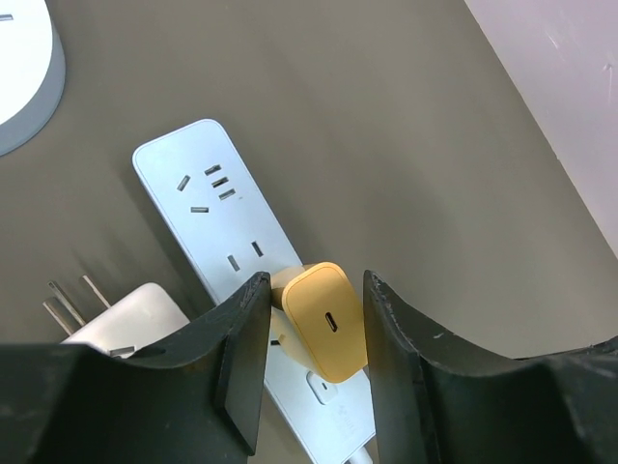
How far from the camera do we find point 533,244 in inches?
10.88

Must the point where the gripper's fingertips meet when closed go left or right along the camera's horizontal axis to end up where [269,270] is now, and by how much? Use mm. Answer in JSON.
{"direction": "left", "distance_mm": 21}

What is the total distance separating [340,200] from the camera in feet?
0.731

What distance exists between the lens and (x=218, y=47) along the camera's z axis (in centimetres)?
20.7

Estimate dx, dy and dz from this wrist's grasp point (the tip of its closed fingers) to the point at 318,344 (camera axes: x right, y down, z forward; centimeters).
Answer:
(0.1, 2.1, -1.3)

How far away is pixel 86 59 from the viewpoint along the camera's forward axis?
0.182 meters

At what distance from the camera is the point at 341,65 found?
0.769ft

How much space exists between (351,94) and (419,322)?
0.178 metres

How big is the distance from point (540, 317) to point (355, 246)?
15.6 cm

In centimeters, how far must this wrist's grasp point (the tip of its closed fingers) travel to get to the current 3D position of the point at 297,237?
6.4

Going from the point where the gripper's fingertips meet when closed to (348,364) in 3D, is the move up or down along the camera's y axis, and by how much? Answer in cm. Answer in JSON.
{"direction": "down", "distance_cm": 3.0}

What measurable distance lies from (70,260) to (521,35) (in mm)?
362

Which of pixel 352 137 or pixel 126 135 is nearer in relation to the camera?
pixel 126 135

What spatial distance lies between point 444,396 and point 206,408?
39mm

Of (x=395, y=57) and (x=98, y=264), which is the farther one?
(x=395, y=57)

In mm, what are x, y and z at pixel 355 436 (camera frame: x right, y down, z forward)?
(20, 97, 179)

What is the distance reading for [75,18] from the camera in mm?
182

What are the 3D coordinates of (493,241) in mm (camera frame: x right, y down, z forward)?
(126, 6, 262)

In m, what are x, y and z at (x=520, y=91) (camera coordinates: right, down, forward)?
(0.168, -0.115, 0.304)

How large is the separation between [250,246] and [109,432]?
0.437 ft

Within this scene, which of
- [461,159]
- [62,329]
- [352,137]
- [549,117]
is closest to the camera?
[62,329]

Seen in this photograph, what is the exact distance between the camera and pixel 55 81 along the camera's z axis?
0.164 metres

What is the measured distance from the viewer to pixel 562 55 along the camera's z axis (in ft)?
1.001

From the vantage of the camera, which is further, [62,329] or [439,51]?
[439,51]

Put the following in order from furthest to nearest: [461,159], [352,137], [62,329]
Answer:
[461,159], [352,137], [62,329]

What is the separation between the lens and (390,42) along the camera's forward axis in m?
0.251

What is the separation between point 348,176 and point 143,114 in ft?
0.380
